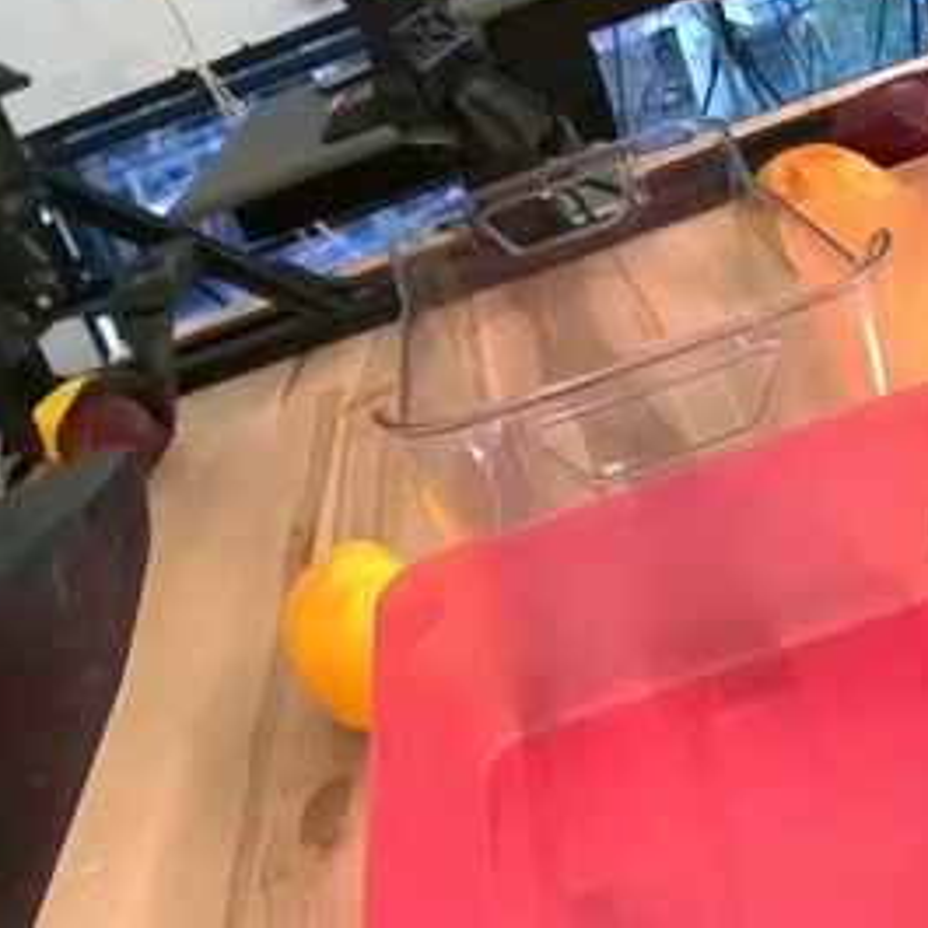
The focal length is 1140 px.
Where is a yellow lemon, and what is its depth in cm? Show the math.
Pixel: (341, 583)
Edge pixels: (319, 701), (351, 543)
Apparent span = sqrt((351 - 319)**2 + (701 - 543)**2) = 161 px
Physical span ~ 5.2 cm
Distance = focal length * physical span / apparent span = 1140 * 5.2 / 161 = 36.8 cm
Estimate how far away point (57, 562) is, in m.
0.085
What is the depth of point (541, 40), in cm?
105.1
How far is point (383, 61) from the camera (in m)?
0.715
